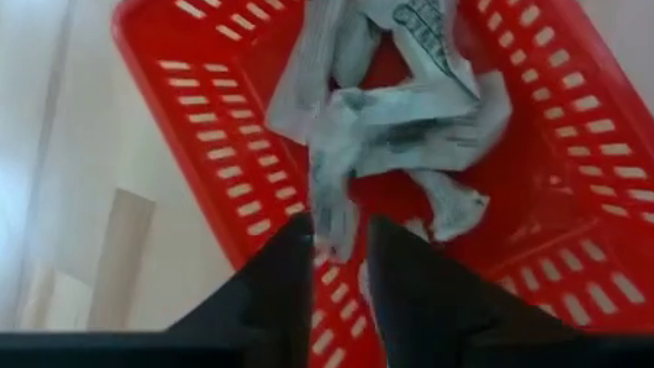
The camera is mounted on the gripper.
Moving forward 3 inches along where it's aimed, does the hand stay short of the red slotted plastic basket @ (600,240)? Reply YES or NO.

NO

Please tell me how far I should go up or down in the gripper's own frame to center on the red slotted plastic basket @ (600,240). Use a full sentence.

The gripper's vertical error to the red slotted plastic basket @ (600,240), expressed in its own frame, is 0.9 inches down.

